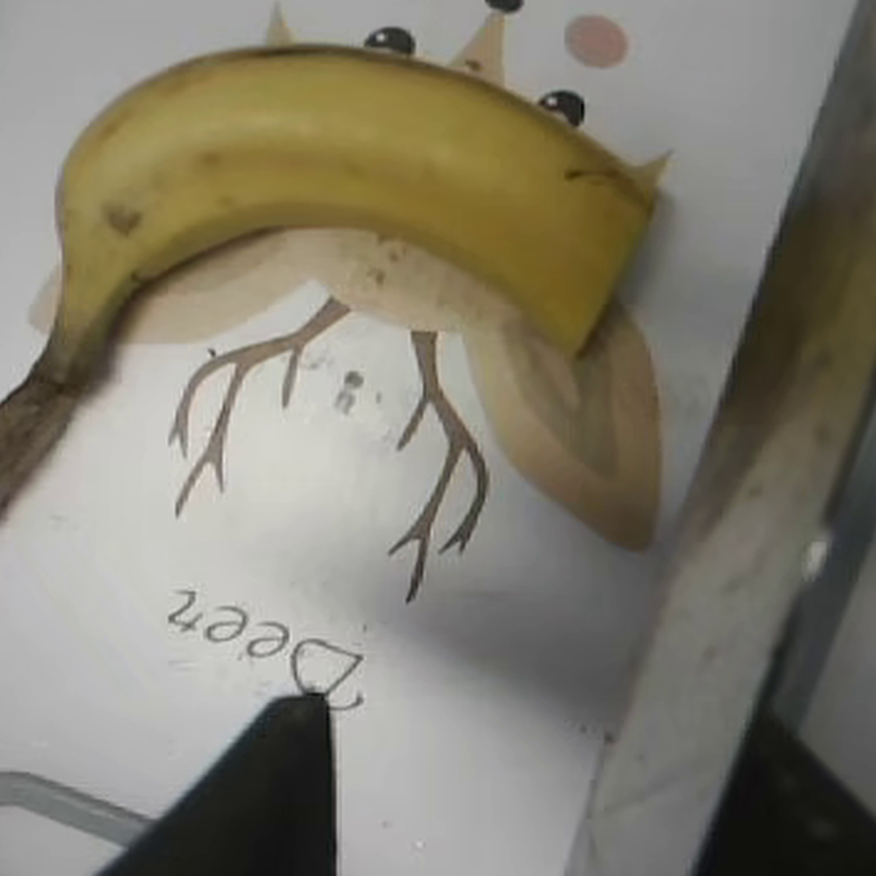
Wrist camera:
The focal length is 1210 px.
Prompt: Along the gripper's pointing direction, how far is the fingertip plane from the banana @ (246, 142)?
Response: ~0.132 m

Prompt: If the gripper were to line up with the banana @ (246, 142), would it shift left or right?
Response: left

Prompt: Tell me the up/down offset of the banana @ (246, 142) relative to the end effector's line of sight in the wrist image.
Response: up 0.049 m

